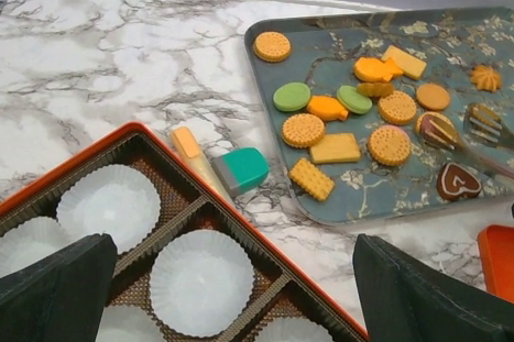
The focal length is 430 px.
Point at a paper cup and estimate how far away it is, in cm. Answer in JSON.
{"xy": [200, 289], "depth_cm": 39.9}
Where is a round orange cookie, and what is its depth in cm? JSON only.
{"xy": [389, 142], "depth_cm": 48.6}
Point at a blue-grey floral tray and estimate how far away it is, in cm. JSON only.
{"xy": [458, 40], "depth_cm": 62.0}
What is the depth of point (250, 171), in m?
0.451
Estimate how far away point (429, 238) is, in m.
0.458
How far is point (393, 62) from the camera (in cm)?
55.6
